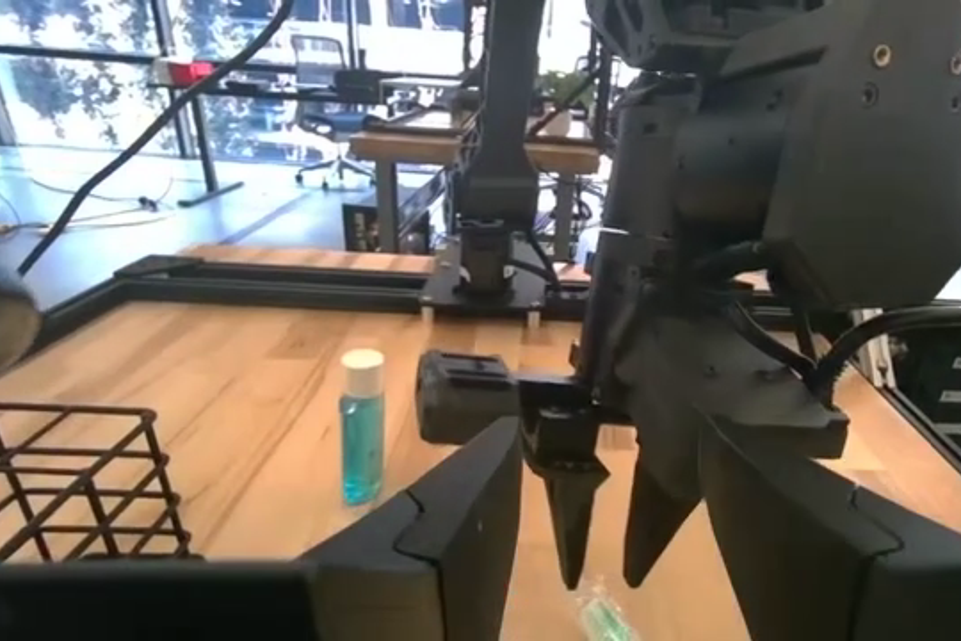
> How big is the sideways gap from the hand to the small blue bottle, and which way (inches)? A rough figure will do.
left 5 inches
> What is the depth gap between the gripper fingertips and the small blue bottle, along the approach direction only (inches)? A rough figure will do.
7 inches
